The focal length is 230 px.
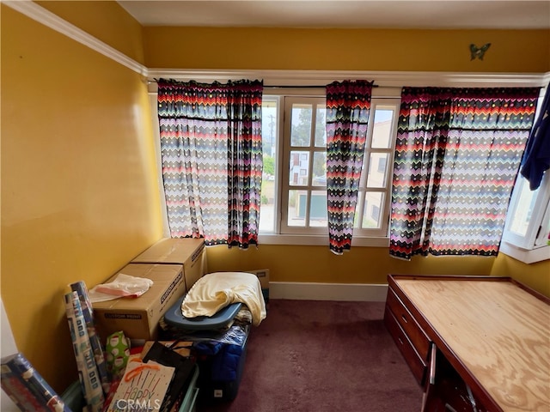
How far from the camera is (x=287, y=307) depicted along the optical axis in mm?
2125

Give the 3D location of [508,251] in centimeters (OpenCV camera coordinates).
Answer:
(202, 40, 198)

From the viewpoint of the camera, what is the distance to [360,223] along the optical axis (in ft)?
6.98

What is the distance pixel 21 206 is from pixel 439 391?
214 centimetres

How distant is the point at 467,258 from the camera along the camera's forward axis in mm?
2125

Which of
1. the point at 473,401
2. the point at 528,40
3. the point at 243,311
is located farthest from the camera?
the point at 528,40

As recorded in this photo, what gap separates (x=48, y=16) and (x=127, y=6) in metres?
0.73

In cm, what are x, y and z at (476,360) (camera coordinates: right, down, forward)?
(97, 74, 110)

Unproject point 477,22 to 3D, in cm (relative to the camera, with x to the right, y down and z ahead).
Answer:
(147, -133, 166)

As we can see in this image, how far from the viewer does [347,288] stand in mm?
2217

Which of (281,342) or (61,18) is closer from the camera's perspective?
(61,18)

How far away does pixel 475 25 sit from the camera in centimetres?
169

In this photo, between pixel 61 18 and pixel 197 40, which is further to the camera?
pixel 197 40

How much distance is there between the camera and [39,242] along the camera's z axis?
101 centimetres

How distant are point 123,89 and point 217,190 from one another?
95 cm

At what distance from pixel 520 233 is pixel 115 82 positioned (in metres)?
3.29

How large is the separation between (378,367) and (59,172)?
7.21ft

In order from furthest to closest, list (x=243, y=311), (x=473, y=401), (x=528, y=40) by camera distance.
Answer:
(x=528, y=40) → (x=243, y=311) → (x=473, y=401)

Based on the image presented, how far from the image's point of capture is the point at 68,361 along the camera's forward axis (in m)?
1.16

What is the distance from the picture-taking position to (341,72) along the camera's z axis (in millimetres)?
1794

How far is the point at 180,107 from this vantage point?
5.96 feet

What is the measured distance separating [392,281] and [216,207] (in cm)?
155
